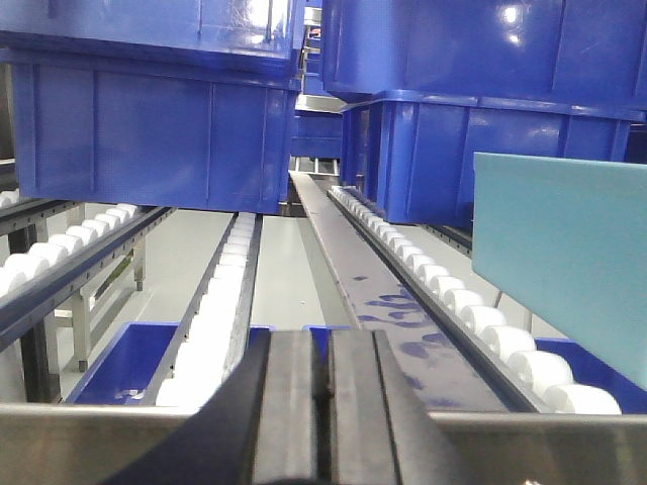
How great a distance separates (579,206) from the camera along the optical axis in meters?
0.313

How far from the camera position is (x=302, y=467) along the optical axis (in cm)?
7.1

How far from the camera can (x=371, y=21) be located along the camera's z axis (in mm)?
669

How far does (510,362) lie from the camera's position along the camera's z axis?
271 millimetres

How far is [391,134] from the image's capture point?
2.057 ft

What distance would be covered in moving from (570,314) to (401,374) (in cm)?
27.6

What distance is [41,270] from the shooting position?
1.280 feet

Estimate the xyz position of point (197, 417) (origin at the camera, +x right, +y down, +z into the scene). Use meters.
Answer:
(-0.018, 0.031, 0.079)

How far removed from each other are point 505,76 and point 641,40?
0.160 m

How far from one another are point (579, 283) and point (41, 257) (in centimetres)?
39.6

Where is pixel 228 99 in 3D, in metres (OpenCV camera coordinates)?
(-0.100, -0.147, 0.606)

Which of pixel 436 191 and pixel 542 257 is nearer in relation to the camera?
pixel 542 257

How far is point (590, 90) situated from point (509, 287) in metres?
0.435

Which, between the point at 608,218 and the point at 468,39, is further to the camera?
the point at 468,39

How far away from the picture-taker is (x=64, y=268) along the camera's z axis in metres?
0.412

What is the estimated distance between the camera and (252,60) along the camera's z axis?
54.1 centimetres

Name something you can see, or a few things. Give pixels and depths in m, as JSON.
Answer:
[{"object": "flat steel divider rail", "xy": [354, 273], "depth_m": 0.394}]
